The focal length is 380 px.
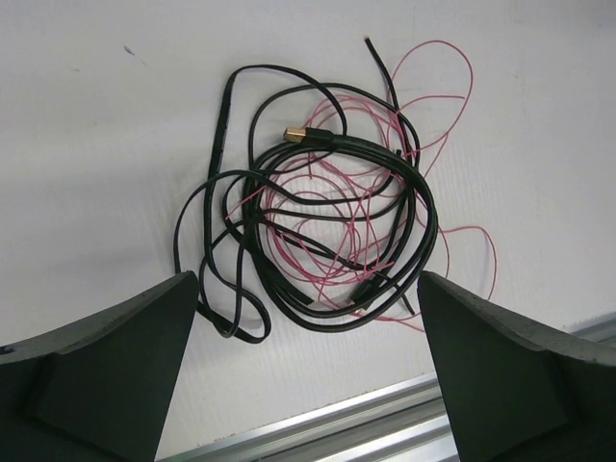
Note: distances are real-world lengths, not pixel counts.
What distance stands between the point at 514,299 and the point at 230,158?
0.864ft

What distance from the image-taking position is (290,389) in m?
0.28

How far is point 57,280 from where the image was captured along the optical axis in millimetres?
235

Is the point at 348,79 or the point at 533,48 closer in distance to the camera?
the point at 348,79

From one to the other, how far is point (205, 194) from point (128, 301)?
0.481 ft

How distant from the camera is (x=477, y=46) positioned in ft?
0.97

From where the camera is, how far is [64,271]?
0.24 metres

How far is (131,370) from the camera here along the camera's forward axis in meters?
0.10

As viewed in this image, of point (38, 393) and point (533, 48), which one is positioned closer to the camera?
point (38, 393)

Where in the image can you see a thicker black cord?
[385, 164]

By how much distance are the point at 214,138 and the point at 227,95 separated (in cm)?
2.9

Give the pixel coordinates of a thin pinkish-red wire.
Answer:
(327, 231)

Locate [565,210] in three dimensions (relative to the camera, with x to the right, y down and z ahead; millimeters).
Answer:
(226, -24, 330)

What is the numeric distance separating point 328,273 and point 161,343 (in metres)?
0.16

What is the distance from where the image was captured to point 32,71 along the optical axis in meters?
0.22

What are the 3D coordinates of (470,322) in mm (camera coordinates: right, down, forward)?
(43, 23, 102)

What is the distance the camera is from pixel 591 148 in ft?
1.09

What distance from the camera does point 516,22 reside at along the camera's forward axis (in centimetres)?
30.4

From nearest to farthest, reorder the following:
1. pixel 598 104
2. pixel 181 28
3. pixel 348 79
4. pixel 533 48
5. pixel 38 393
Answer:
1. pixel 38 393
2. pixel 181 28
3. pixel 348 79
4. pixel 533 48
5. pixel 598 104
